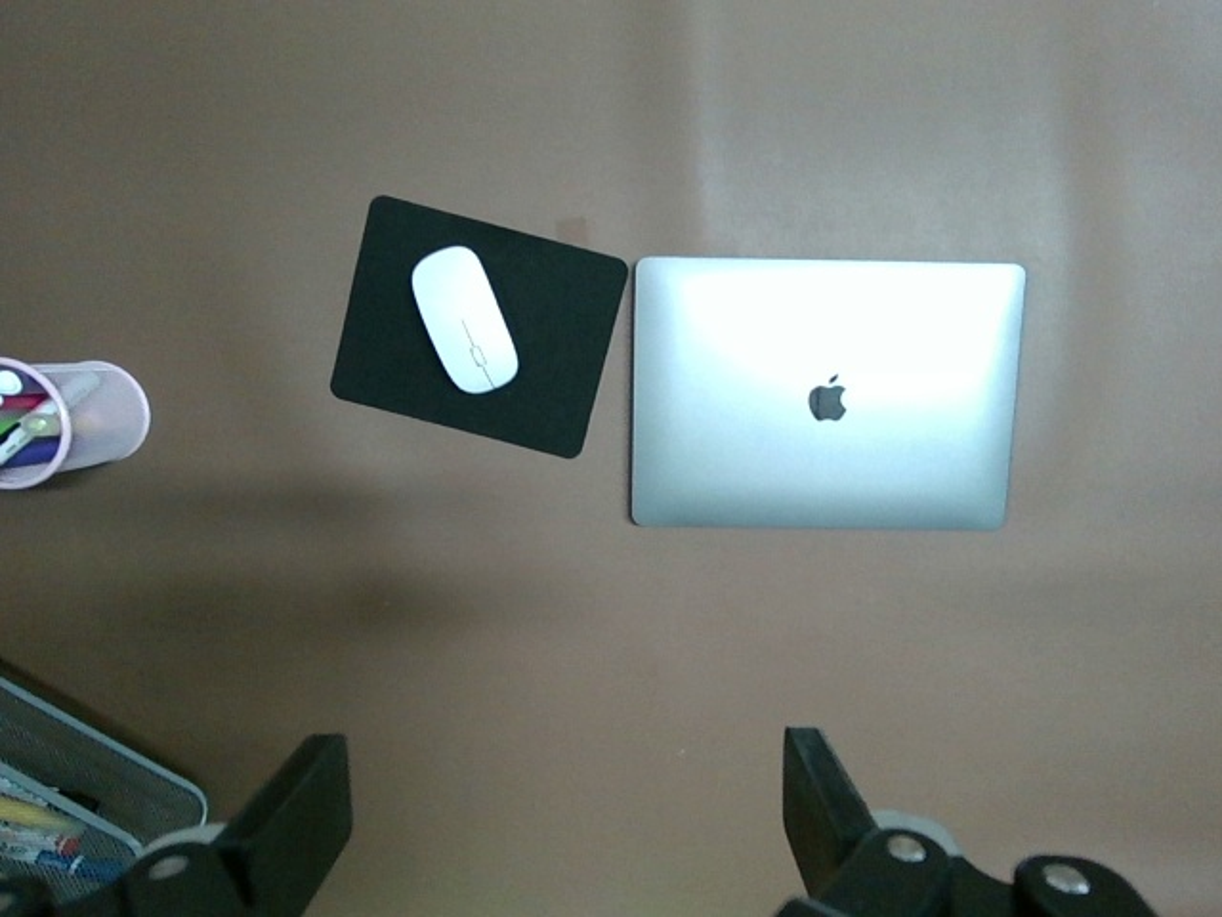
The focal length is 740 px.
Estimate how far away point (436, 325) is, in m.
0.566
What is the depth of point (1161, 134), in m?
0.560
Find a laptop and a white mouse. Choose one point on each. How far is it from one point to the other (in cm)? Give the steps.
Laptop: pixel (812, 392), depth ≈ 58.3 cm
White mouse: pixel (455, 300), depth ≈ 56.4 cm
Gap in the image plane ≈ 28.6 cm
Depth gap = 58.3 - 56.4 = 1.9 cm
Distance = √(gap in the image plane² + depth gap²) = √(28.6² + 1.9²) = 28.7 cm
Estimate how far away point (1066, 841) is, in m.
0.642
